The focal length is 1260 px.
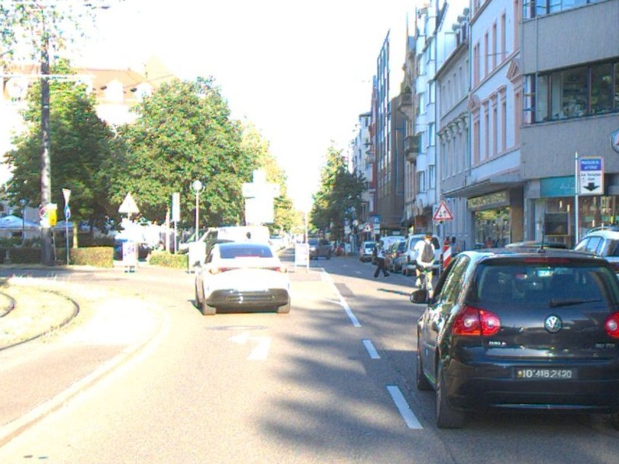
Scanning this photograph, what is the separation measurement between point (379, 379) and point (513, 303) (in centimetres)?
439

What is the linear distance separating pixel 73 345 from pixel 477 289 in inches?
381

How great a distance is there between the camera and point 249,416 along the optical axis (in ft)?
36.3

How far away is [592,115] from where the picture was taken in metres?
45.7

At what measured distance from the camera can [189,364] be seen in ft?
51.5

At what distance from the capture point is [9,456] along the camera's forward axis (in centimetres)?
908

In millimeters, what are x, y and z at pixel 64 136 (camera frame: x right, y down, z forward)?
(-15108, -5611, 77303)

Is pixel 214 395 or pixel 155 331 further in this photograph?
pixel 155 331

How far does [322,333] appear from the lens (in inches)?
797

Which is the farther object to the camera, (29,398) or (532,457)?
(29,398)

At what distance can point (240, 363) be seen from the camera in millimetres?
15723

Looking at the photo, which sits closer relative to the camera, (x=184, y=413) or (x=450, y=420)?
(x=450, y=420)

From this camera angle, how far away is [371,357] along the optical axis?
53.3 feet

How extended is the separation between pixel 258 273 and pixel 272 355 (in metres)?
8.49

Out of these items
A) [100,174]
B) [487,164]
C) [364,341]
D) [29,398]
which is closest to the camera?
[29,398]

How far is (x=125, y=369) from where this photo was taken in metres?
15.4

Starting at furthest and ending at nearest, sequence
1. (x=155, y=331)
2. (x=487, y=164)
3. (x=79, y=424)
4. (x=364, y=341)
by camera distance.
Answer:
(x=487, y=164)
(x=155, y=331)
(x=364, y=341)
(x=79, y=424)

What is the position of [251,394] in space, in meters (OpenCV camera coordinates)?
(-0.59, 1.56, 12.70)

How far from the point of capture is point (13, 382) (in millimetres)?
13211

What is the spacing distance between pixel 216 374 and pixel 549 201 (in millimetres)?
36564

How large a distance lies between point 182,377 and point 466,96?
188ft

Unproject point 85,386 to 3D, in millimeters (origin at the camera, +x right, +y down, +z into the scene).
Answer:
(-2315, 1520, 12940)

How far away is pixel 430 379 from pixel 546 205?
125ft
